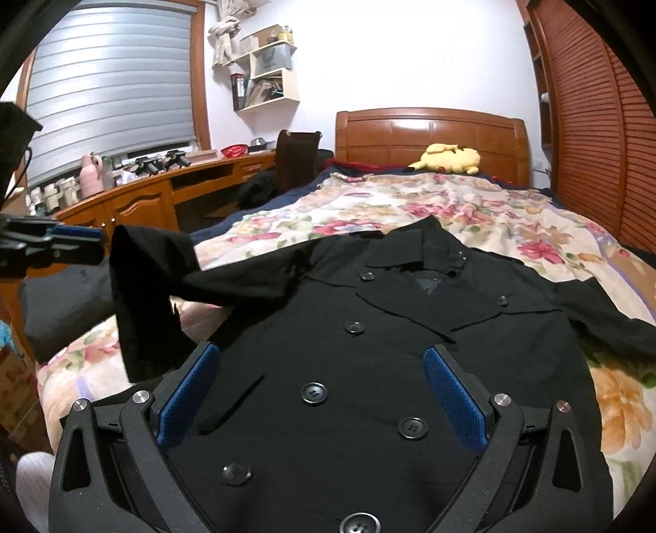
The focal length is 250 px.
1. Estimate the camera's range to the spot at (x=349, y=212). A rough figure will do. Tell me briefly.
It's roughly 805mm from the lens.
2. Please report the distance between the lens and the spot at (x=384, y=136). A rough figure will do. Tell me briefly.
1621mm from the camera.
3. How far is it from the spot at (x=265, y=436) over to the spot at (x=384, y=136)? A rough figure will do. Tell me briefly.
Straight line: 1905mm.
4. Find the real distance, not the image one, between the spot at (x=329, y=111) and the spot at (x=349, y=212). A rough figure will do. Tell me briefly.
Around 1500mm.
